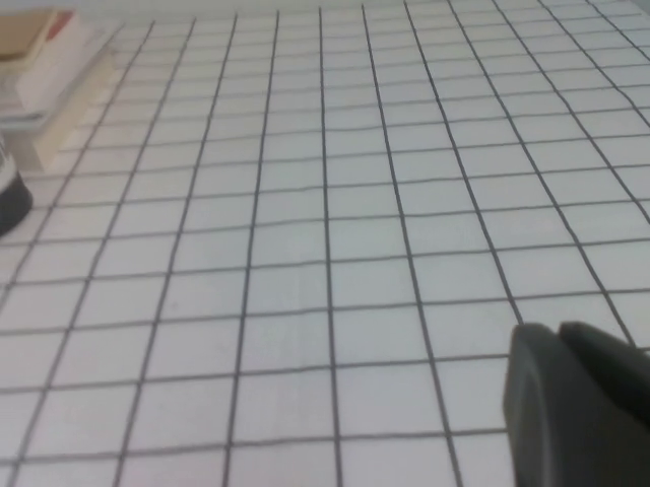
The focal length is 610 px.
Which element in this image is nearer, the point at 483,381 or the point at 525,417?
the point at 525,417

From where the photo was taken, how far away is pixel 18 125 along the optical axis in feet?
1.475

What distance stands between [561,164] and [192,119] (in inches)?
11.15

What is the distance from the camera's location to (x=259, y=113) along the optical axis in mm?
500

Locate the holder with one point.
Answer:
(11, 194)

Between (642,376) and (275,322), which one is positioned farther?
(275,322)

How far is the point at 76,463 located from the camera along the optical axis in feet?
0.877

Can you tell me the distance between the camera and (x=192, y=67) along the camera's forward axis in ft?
1.904

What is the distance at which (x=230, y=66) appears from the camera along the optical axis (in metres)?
0.576

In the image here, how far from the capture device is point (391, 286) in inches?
13.16

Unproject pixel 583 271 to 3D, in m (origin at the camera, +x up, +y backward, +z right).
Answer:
(-0.011, -0.332, 0.143)

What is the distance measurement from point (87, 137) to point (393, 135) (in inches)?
9.50

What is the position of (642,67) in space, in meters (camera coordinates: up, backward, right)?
(0.152, -0.513, 0.270)

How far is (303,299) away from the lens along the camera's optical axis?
0.332 m

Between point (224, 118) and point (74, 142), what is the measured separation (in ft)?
0.390

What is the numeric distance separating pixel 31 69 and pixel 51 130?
0.152 ft

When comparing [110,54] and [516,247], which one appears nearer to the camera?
[516,247]

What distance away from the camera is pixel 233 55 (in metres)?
0.595
